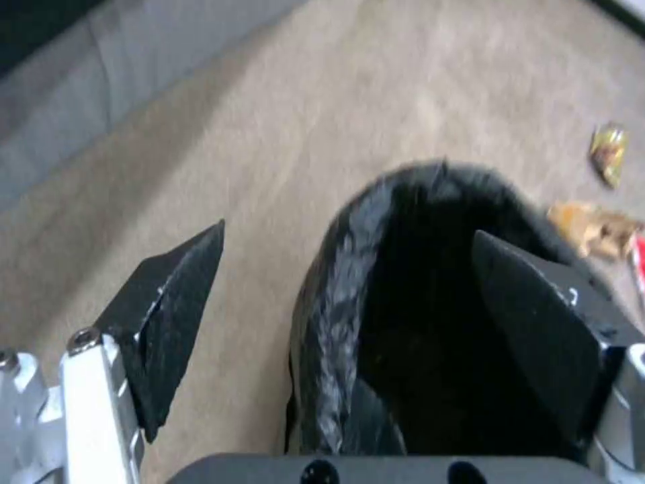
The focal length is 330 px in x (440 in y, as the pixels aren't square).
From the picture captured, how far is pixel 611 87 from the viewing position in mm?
1044

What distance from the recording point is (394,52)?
775 millimetres

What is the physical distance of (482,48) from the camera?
2.977ft

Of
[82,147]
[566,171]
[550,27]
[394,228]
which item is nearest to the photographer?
[394,228]

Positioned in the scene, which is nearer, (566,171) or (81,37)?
(81,37)

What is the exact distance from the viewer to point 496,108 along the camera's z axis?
0.81 metres

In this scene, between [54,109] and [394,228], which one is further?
[54,109]

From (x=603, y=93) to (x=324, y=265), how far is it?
124.7 centimetres

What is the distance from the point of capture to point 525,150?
0.78 m

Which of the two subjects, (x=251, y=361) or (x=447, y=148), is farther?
(x=447, y=148)

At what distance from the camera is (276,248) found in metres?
0.49

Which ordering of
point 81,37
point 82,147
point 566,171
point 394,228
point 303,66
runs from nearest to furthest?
1. point 394,228
2. point 81,37
3. point 82,147
4. point 303,66
5. point 566,171

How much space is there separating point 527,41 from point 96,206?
1174mm

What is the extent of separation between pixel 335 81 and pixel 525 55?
0.66 metres

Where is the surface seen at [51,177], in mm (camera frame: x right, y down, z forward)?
(-363, -64, 434)

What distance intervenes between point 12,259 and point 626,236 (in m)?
1.06

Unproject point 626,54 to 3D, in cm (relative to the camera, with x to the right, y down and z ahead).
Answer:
(109.4, -50.6, 117.5)

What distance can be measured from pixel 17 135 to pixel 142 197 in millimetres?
138

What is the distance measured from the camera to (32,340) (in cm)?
36.3

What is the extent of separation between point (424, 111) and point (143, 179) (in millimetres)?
566

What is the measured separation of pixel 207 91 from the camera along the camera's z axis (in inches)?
22.38

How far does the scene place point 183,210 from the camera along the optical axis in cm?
47.3

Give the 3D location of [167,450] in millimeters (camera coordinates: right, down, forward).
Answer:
(-171, 173, 361)
